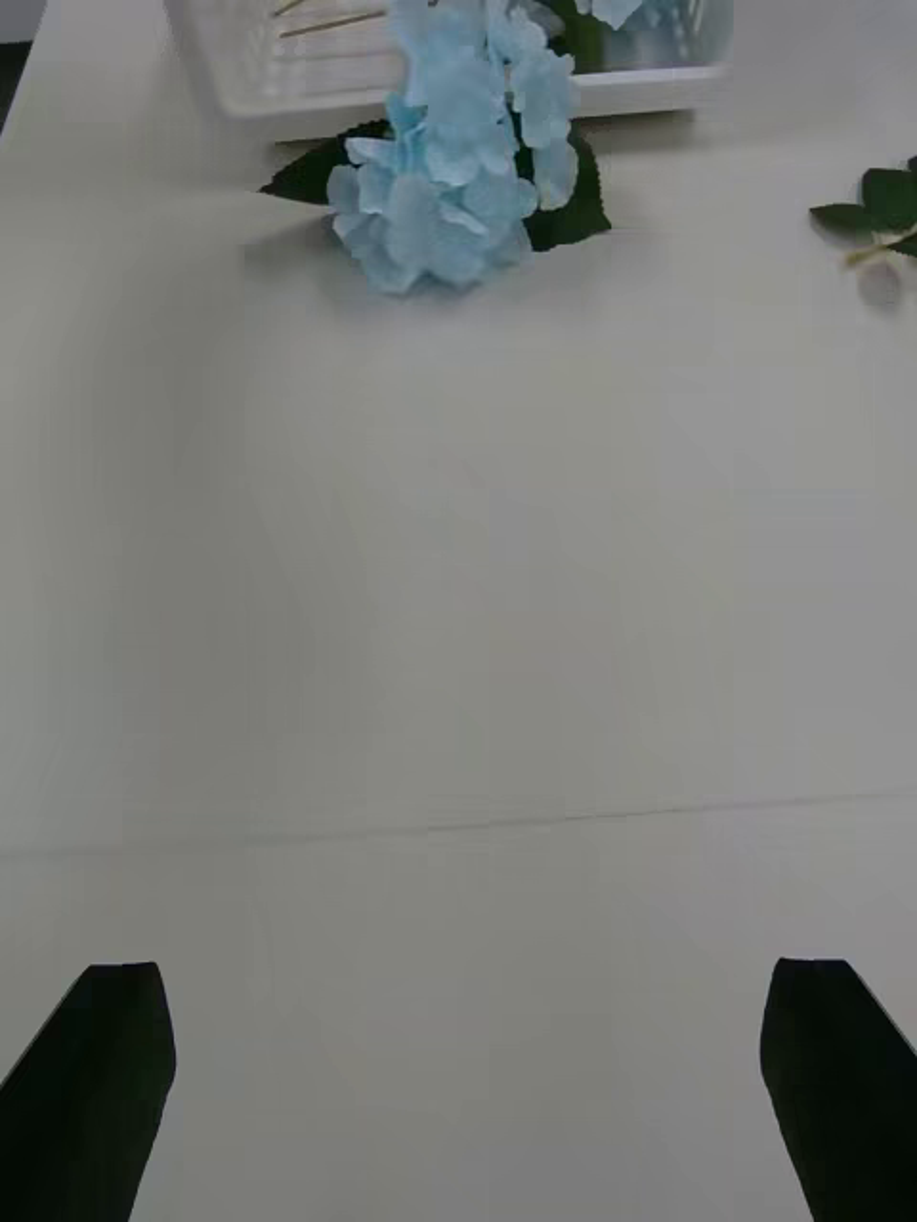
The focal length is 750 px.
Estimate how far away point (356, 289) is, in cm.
46.6
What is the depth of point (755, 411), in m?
0.40
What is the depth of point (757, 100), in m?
0.52
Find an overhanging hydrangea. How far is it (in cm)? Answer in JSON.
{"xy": [449, 163], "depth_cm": 40.1}
